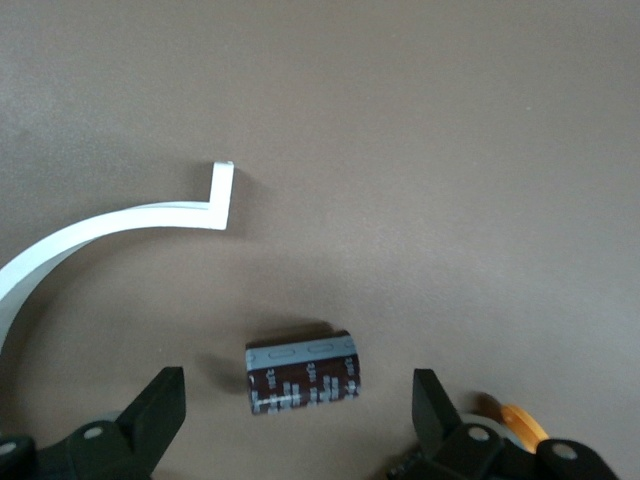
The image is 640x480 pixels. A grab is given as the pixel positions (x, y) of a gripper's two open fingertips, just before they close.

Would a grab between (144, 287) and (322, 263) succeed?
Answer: No

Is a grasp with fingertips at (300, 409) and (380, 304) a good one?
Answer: No

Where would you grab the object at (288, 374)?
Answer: [[292, 312], [301, 412]]

